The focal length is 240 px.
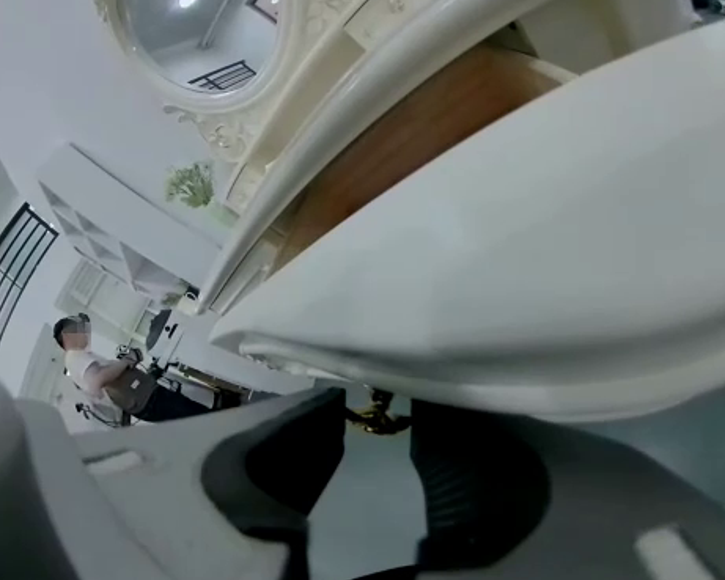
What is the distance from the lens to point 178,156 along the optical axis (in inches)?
25.56

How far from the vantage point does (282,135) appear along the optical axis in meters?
0.489

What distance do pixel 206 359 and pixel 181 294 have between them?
31.00 inches

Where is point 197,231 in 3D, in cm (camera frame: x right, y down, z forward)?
(-88.9, -29.8, 112.0)

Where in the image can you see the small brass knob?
(378, 412)

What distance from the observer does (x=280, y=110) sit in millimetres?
409

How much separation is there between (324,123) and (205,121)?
0.707 meters

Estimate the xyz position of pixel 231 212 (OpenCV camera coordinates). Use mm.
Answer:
(-439, -251, 720)

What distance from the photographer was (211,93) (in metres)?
0.476

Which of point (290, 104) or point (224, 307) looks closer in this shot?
point (290, 104)

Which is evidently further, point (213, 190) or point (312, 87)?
point (213, 190)

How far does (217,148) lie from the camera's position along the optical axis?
23.90 inches

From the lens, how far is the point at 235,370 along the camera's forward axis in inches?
47.77

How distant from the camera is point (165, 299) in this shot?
1.540m

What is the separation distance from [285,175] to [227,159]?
663 millimetres

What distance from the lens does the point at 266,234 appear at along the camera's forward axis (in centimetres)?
31.6

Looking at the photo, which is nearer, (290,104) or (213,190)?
(290,104)

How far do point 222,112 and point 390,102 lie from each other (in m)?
0.671
